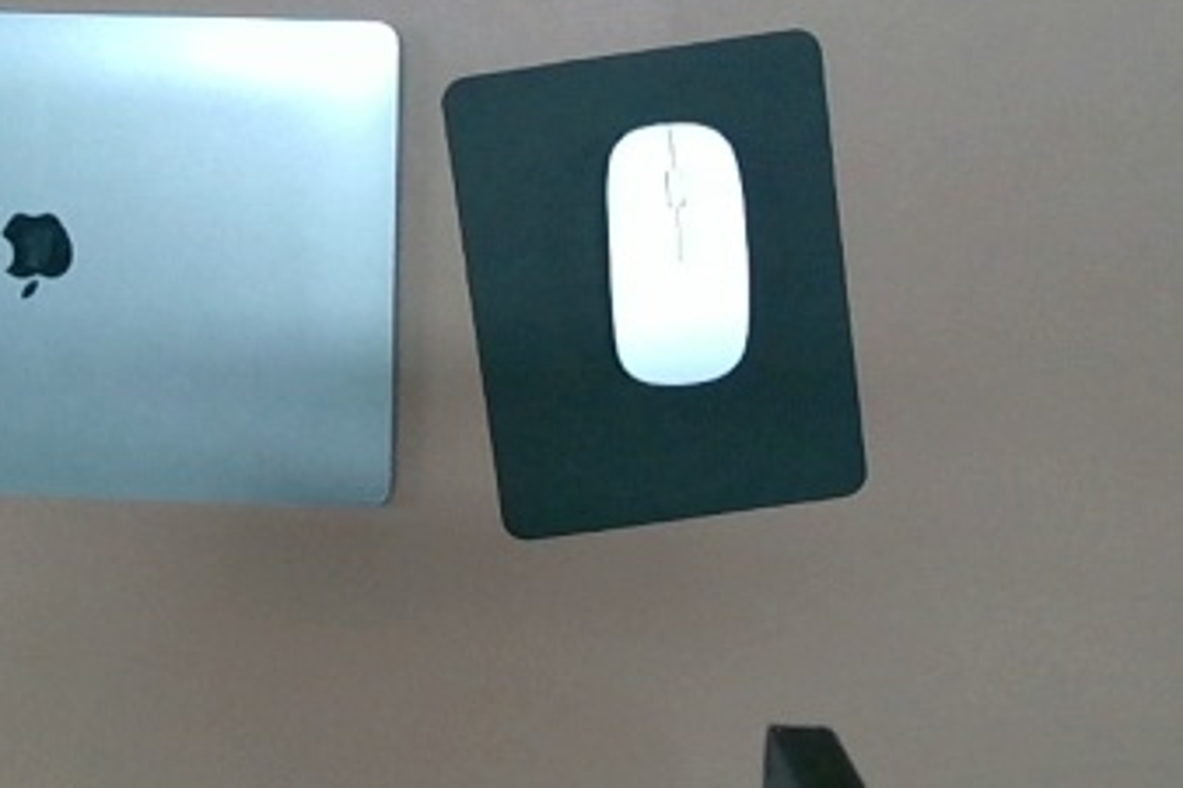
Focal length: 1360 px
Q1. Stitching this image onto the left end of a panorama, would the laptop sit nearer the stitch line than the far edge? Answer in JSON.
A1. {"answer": "no"}

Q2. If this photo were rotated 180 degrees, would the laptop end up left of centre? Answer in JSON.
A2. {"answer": "no"}

